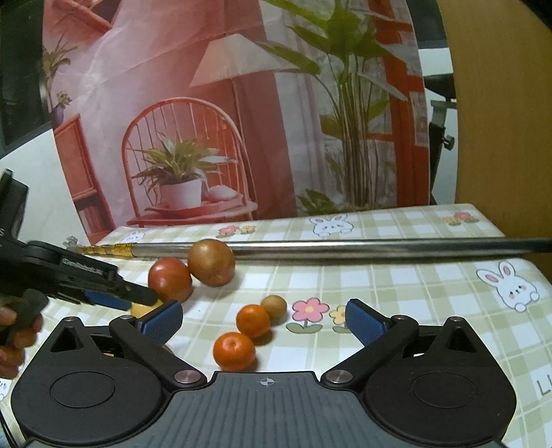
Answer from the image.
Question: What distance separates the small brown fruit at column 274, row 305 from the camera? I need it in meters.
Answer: 0.264 meters

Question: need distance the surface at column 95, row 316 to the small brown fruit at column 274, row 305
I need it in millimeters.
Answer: 280 millimeters

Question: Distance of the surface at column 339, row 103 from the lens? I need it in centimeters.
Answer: 55.0 centimeters

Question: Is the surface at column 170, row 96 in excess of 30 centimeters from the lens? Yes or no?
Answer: Yes

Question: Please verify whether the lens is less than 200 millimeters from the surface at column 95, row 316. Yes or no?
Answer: No

